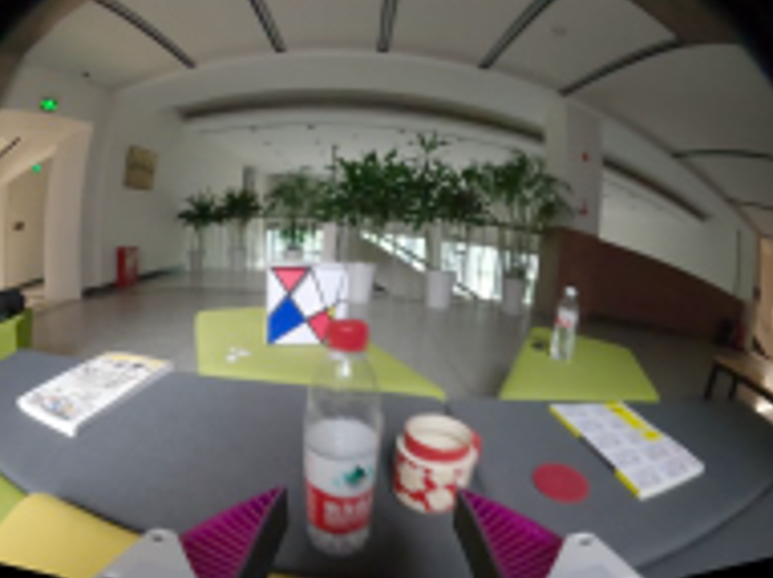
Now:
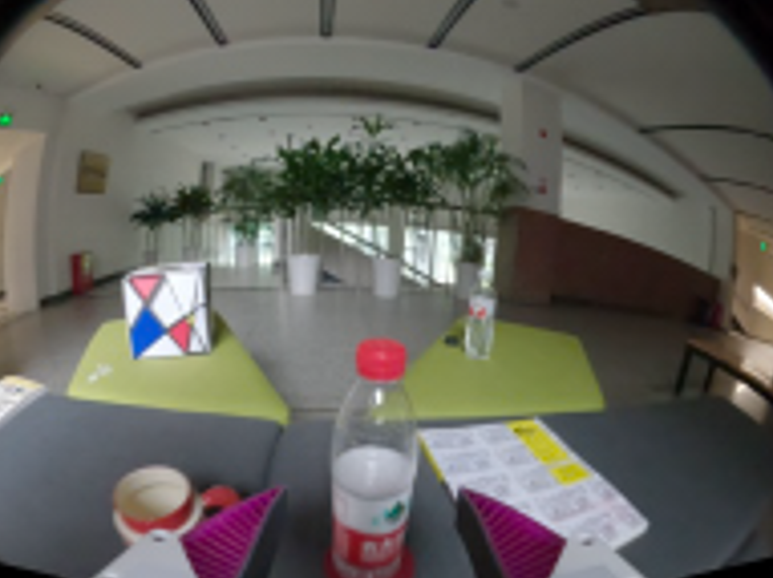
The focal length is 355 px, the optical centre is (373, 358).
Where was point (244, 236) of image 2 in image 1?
[293, 242]
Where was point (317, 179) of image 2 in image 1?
[377, 192]
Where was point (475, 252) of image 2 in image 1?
[521, 269]
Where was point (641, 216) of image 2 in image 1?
[671, 237]
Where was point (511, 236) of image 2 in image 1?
[553, 255]
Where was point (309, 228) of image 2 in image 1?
[359, 238]
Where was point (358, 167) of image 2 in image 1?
[413, 182]
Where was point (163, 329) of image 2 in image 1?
[303, 318]
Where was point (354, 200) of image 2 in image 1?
[409, 213]
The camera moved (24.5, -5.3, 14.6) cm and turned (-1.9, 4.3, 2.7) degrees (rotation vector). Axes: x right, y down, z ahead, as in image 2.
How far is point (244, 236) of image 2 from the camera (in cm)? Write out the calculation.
In image 1: (293, 242)
Lens distortion: too large to triangulate
Depth: about 548.1 cm
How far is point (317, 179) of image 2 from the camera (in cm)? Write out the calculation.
In image 1: (377, 192)
Lens distortion: too large to triangulate
Depth: about 308.6 cm
